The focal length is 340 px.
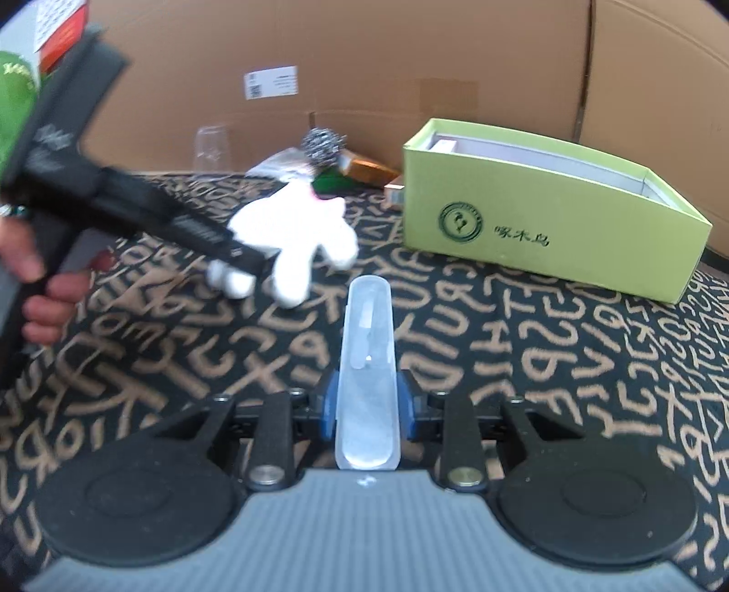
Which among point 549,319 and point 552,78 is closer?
point 549,319

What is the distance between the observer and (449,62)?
1.019ft

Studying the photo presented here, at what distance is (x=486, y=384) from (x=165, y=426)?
0.153m

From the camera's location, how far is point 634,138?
0.908 feet

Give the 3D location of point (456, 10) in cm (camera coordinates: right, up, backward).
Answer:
(10.2, 31.6, -26.8)

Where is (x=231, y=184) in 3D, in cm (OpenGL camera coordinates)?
(-17.9, 14.8, -41.3)

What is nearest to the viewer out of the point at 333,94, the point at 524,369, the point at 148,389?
the point at 148,389

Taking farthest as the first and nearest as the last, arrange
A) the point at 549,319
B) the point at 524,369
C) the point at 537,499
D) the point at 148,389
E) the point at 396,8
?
the point at 396,8 > the point at 549,319 > the point at 524,369 > the point at 148,389 > the point at 537,499

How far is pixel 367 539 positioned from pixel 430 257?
0.242m

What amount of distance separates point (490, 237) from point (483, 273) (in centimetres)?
2.8

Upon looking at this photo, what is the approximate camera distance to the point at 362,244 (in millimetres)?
283

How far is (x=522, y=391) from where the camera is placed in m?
0.164

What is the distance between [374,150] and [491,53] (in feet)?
0.632

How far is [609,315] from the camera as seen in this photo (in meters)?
0.212

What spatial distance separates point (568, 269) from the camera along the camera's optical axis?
24.1cm

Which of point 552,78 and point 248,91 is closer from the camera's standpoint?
point 552,78

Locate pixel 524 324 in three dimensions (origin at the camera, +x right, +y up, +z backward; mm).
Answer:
(106, -20, -207)

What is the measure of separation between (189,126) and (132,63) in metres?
0.202

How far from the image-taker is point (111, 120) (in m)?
0.464

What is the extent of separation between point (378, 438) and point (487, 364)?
0.326 ft

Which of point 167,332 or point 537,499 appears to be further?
point 167,332

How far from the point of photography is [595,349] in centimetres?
18.5

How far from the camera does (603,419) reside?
0.465 feet
